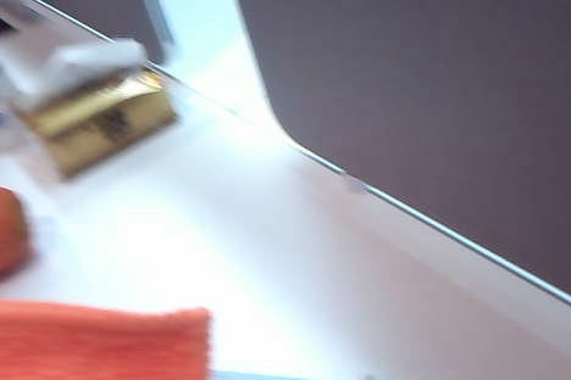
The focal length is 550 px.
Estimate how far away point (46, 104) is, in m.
0.552
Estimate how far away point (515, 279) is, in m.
0.388
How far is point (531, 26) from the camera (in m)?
0.257
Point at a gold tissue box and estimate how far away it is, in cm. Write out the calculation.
Location: (104, 117)
Endpoints: (43, 145), (166, 94)
Size in the image = sqrt((166 - 43)^2 + (145 - 94)^2) = 133 px
True size: about 12.7 cm
Depth = focal length * true size / size in the image = 550 * 12.7 / 133 = 52.5 cm
